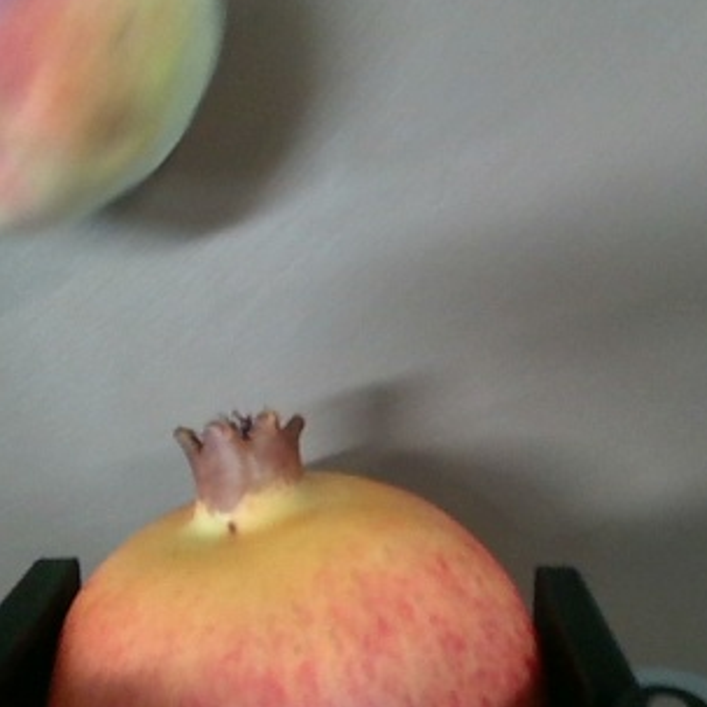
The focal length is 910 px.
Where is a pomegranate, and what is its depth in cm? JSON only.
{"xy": [304, 647], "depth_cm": 11.4}
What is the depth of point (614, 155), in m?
0.170
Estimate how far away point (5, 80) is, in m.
0.122
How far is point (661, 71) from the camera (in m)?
0.168
